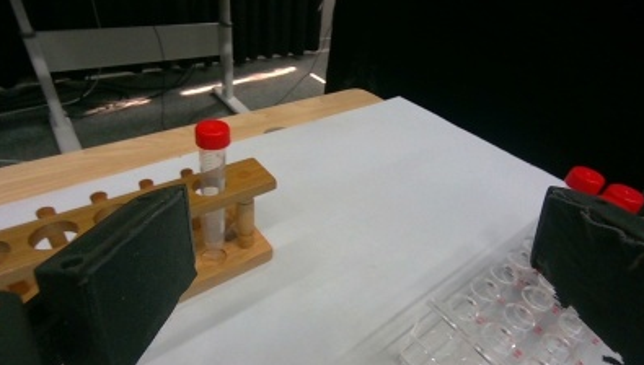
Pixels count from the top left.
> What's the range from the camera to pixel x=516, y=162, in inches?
19.7 inches.
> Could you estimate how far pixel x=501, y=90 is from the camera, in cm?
104.0 centimetres.
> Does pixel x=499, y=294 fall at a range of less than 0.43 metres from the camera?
Yes.
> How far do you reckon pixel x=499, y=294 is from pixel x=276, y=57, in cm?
251.6 centimetres.
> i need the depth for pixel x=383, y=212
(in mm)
378 millimetres.
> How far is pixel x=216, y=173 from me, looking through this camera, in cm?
23.3 centimetres.
